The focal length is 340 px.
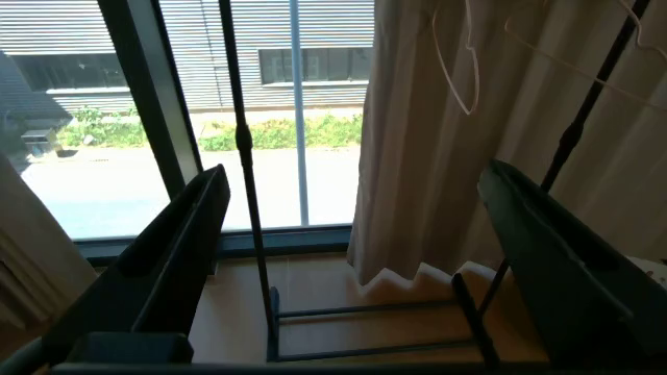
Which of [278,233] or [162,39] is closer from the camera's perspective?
[162,39]

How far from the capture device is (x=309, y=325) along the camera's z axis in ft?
4.44

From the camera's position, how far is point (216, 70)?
3.635 ft

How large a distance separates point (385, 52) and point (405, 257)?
2.781 feet

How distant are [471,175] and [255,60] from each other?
814mm

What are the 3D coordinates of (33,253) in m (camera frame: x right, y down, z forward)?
(-1.004, 0.215, 1.131)

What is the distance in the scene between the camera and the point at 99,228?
145.6 cm

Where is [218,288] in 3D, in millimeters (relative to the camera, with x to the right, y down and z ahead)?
(-490, 427, 1470)

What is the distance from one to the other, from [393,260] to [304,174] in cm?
52.2

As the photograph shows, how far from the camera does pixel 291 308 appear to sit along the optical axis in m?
1.40

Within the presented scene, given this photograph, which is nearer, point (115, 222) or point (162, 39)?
point (162, 39)

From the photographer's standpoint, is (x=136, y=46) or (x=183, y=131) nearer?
(x=136, y=46)

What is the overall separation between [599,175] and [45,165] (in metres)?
1.99

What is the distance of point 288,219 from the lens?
159.3 cm

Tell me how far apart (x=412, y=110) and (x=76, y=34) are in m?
1.00

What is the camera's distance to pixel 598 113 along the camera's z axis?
1063 millimetres

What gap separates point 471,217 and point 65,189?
1.57 meters

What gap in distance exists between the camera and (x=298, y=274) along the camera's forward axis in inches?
60.42

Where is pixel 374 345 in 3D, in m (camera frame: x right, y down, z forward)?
(0.167, 0.595, 1.294)

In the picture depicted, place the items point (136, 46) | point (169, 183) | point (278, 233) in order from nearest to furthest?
1. point (136, 46)
2. point (169, 183)
3. point (278, 233)

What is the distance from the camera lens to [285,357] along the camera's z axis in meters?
1.24

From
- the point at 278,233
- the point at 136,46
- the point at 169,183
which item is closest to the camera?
the point at 136,46

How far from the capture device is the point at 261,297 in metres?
1.44
